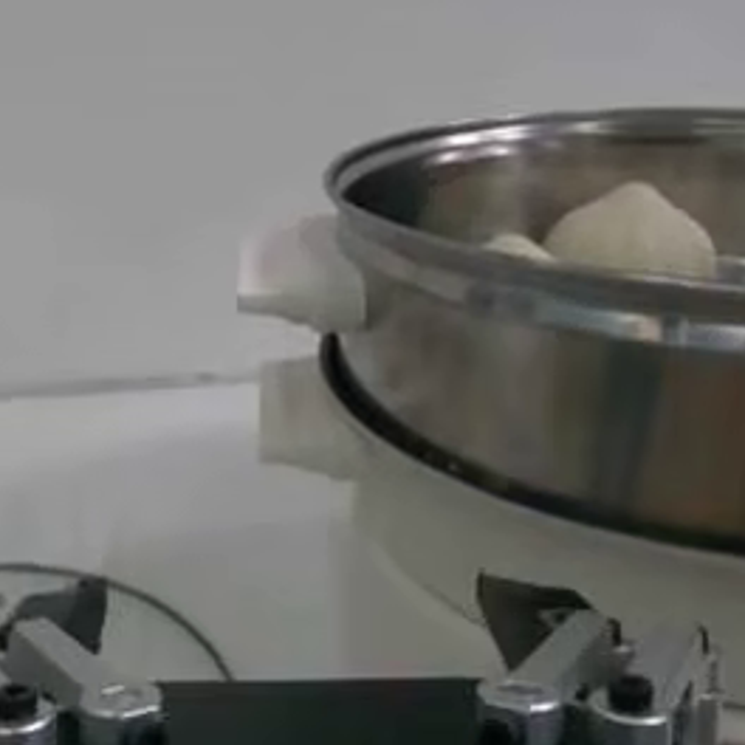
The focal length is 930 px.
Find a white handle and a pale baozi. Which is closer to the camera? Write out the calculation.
White handle: pixel (297, 275), depth ~ 32.9 cm
Pale baozi: pixel (627, 232), depth ~ 40.2 cm
Comparison: 32.9 < 40.2
Answer: white handle
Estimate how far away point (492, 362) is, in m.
0.268
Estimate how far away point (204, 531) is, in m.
0.540
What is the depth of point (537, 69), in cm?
65.0
